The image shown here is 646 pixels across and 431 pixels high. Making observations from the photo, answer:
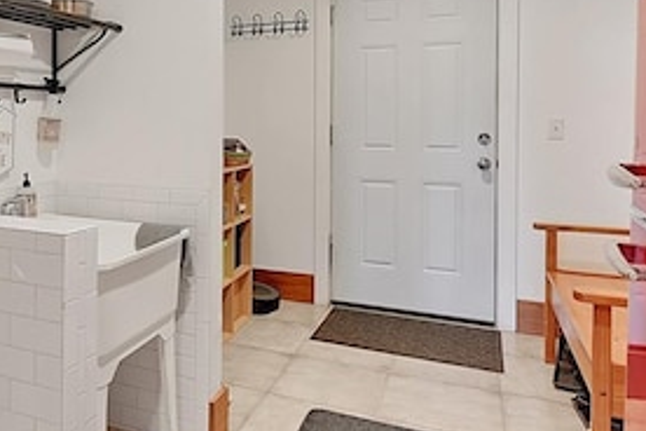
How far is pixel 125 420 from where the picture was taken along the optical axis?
230cm

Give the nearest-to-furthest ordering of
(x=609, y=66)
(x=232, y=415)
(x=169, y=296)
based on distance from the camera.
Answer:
(x=169, y=296)
(x=232, y=415)
(x=609, y=66)

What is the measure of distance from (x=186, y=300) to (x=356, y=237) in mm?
1946

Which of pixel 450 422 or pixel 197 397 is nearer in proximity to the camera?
pixel 197 397

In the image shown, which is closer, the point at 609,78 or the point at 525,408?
the point at 525,408

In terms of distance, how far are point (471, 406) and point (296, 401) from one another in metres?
0.70

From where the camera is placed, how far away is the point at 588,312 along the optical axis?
8.72 ft

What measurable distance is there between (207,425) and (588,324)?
138 cm

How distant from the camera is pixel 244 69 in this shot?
12.8ft

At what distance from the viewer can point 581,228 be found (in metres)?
3.23

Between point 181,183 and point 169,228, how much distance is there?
0.16 metres

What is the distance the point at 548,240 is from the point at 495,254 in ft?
1.80

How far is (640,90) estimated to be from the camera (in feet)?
4.58

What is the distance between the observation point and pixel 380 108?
150 inches

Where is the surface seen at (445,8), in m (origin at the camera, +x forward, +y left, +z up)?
(3.62, -0.66, 1.18)

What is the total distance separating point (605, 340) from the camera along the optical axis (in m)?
2.22

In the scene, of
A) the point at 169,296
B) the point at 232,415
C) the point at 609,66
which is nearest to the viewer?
the point at 169,296

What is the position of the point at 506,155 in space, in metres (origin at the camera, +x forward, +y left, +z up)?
(3.67, -0.95, 0.35)

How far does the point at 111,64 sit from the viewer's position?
6.85ft

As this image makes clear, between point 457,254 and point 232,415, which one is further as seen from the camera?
point 457,254

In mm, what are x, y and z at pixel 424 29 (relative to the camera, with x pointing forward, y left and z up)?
(3677, -557, 1080)

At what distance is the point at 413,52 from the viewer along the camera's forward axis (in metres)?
3.71

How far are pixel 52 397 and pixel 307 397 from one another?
1531 millimetres
